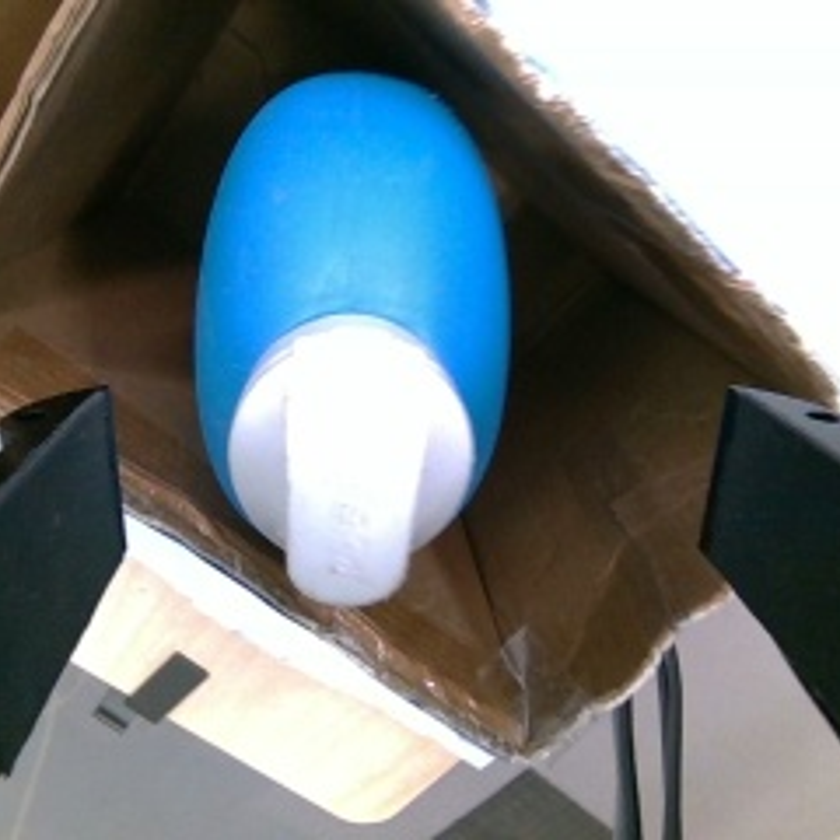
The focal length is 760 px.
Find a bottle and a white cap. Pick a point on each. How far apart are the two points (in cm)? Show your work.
Bottle: pixel (355, 306), depth ≈ 11.2 cm
White cap: pixel (348, 439), depth ≈ 9.2 cm
Offset across the image ≈ 1.9 cm
Depth offset = 11.2 - 9.2 = 2.0 cm
Total distance = √(offset across the image² + depth offset²) = √(1.9² + 2.0²) = 2.8 cm
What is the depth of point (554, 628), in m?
0.185
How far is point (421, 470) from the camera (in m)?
0.099
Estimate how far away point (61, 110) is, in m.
0.131
